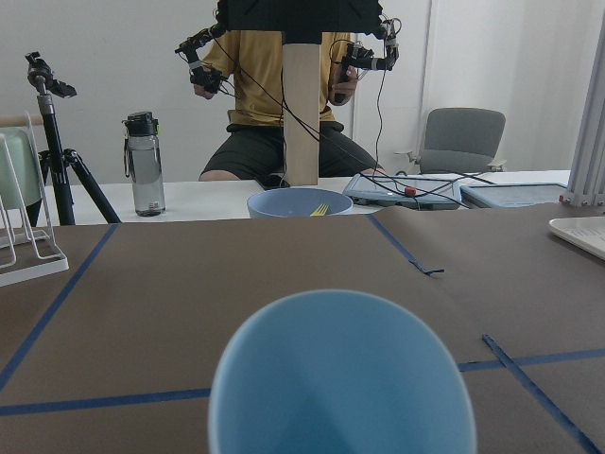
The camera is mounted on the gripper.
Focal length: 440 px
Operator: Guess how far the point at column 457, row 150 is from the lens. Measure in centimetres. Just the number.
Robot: 252.5
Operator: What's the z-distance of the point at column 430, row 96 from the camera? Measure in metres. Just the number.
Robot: 2.627
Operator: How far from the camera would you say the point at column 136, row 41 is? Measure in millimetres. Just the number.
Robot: 2235
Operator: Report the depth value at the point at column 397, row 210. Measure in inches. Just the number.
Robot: 29.2
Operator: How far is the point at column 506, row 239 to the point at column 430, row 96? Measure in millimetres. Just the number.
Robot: 2207
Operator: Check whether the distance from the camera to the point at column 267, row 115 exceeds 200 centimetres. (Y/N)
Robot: N.
